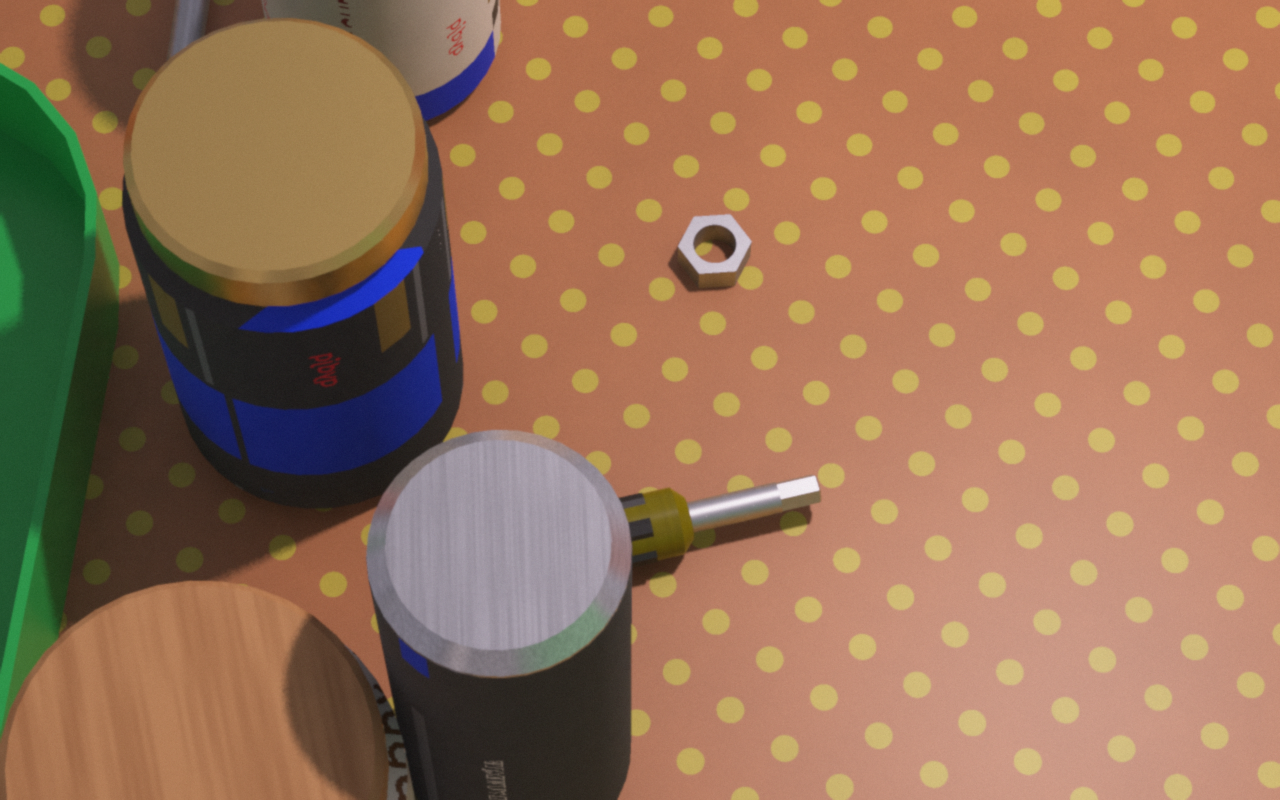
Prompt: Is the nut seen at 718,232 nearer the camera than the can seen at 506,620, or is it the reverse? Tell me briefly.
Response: The closer one is the can.

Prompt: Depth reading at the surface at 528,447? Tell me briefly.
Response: 65.0 cm from the camera.

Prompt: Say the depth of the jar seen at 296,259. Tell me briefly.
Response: It's about 67.8 cm away.

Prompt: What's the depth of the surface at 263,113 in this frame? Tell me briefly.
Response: It's roughly 69.2 cm from the lens.

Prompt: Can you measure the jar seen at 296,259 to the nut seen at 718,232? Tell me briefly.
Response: Roughly 16.7 cm.

